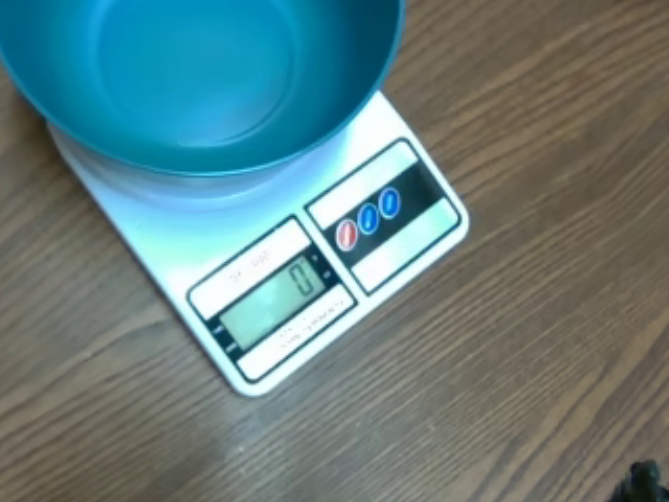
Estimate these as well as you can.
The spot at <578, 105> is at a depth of 16.1 inches.
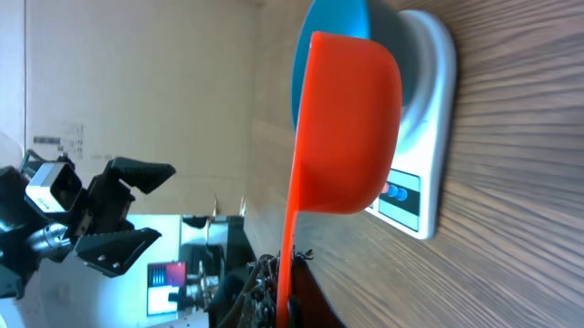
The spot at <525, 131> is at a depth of 8.1 inches.
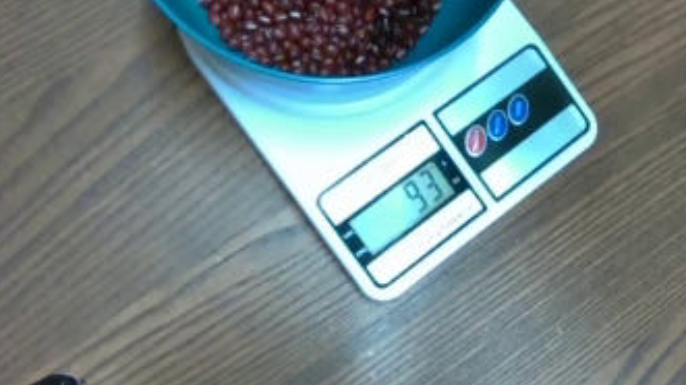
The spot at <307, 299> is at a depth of 13.3 inches.
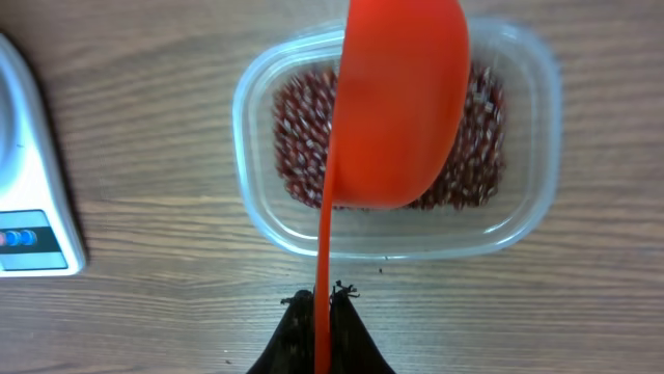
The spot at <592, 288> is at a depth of 9.5 inches.
